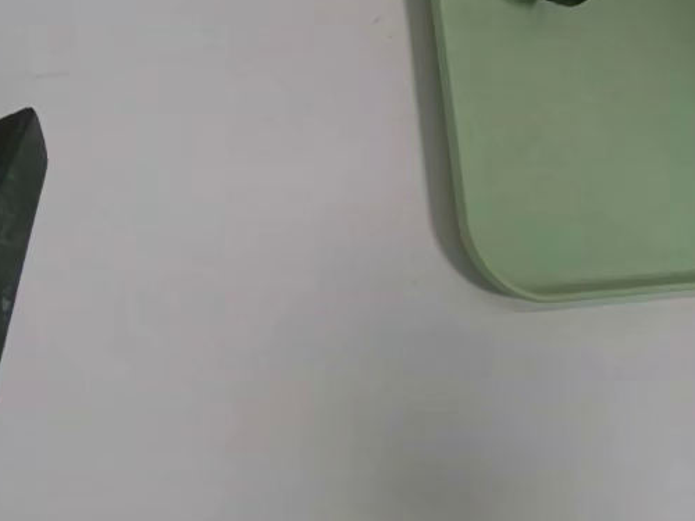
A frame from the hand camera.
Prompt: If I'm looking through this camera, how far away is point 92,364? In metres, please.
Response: 0.302

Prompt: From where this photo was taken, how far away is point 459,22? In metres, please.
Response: 0.364

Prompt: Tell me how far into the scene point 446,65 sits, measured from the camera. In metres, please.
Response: 0.349

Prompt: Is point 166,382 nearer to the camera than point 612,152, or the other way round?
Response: point 166,382

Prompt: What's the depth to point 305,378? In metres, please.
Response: 0.327

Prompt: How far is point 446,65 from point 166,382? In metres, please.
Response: 0.160

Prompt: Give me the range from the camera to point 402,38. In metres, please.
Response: 0.355

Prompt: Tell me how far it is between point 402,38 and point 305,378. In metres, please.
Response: 0.139

